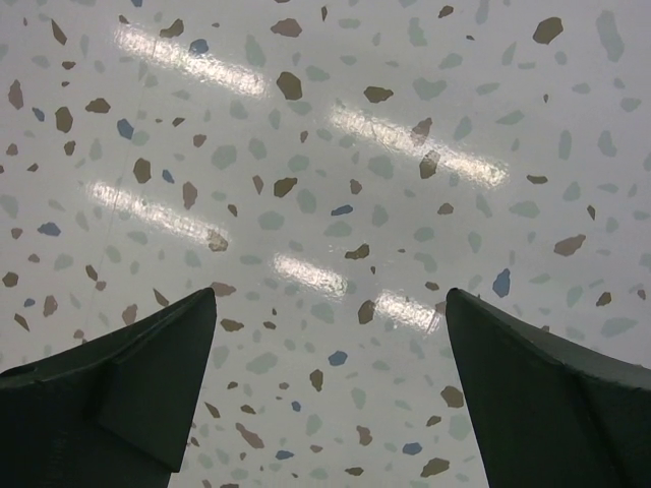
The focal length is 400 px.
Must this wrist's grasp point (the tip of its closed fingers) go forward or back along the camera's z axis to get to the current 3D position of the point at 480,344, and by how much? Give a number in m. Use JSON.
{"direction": "back", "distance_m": 0.032}

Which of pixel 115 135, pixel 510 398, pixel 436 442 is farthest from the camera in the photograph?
pixel 436 442

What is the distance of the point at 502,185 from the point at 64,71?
1.088ft

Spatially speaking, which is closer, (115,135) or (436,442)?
(115,135)

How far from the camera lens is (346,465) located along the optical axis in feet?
1.115

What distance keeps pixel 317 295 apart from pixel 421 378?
10.6 cm

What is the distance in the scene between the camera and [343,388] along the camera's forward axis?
1.068 feet

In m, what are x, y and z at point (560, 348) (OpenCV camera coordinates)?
(0.053, 0.023, 0.092)

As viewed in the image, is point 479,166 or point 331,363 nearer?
point 479,166

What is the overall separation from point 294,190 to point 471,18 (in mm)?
165

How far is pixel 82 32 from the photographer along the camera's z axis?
287mm

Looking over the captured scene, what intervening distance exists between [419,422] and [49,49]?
404mm

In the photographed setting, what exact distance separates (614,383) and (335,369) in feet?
0.884

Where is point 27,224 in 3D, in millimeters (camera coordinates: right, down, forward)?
(-250, -21, 323)

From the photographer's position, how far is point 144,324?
10.4 cm

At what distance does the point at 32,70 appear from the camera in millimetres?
297

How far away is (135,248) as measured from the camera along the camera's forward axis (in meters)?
0.318

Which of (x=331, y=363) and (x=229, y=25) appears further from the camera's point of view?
(x=331, y=363)

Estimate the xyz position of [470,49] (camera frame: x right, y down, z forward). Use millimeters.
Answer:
(91, -134, 265)

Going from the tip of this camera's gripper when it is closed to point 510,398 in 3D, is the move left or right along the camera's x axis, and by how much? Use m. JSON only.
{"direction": "right", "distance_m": 0.045}

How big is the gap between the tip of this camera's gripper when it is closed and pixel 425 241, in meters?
0.162

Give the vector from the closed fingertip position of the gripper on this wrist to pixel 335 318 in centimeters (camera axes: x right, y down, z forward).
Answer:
(0.3, 3.6, 16.4)

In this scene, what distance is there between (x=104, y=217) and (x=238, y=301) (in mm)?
126

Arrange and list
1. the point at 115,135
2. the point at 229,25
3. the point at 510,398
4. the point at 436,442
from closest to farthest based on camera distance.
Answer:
the point at 510,398 → the point at 229,25 → the point at 115,135 → the point at 436,442

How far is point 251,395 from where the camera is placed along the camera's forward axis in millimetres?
335

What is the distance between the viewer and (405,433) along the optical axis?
1.077 ft

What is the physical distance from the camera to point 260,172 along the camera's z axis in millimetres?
296
